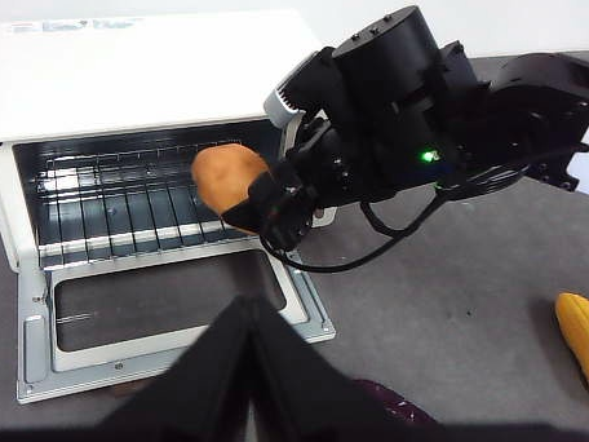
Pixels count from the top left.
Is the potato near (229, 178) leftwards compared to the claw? yes
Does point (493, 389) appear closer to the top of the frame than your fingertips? No.
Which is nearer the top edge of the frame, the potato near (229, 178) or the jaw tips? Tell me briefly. The potato near (229, 178) is closer to the top edge than the jaw tips.
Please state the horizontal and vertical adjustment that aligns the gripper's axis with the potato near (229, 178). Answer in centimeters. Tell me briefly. You'd move 1.8 cm to the left and 9.7 cm down.
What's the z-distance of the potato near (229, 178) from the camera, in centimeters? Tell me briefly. Estimated at 51.8 cm.
